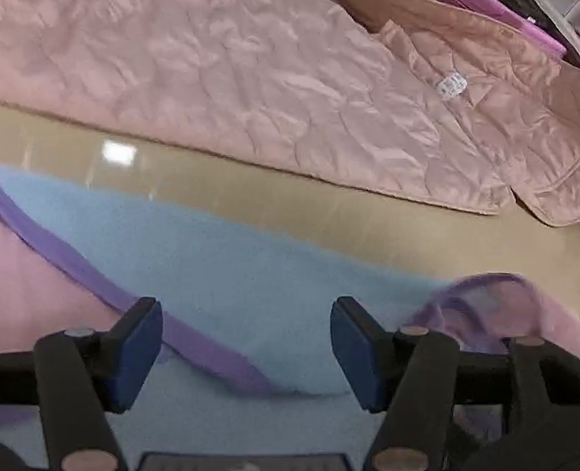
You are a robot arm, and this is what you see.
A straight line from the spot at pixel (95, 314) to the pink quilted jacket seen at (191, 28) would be 29.7 cm long.
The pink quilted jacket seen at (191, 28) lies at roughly 41.6 cm from the camera.
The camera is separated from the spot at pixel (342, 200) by 35.0 cm.
